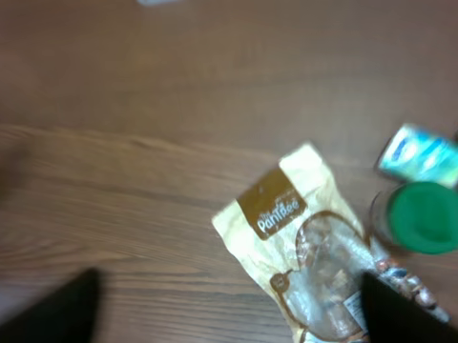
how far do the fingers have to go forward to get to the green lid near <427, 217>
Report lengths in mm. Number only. 160
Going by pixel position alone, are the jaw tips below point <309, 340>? no
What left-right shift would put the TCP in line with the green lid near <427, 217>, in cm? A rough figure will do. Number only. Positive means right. 17
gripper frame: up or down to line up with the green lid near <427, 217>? down
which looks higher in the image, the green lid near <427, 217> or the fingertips the green lid near <427, 217>
